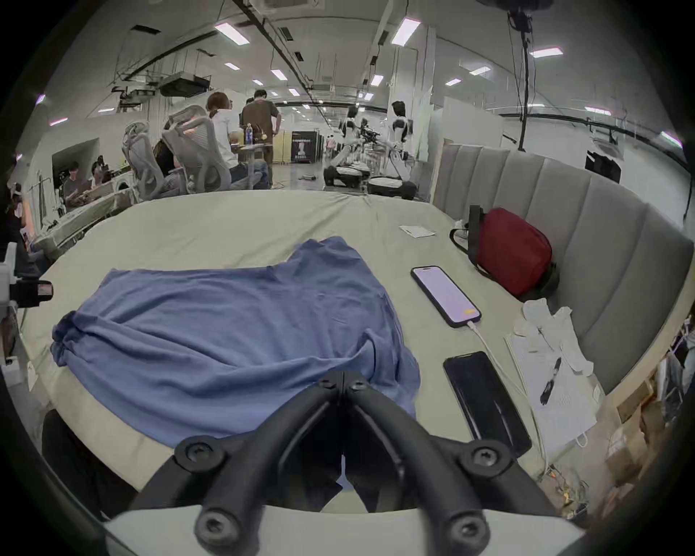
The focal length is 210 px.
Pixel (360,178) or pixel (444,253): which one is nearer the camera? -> Pixel (444,253).
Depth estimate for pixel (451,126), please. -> 2.127 metres.
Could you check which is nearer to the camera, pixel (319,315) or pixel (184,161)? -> Pixel (319,315).
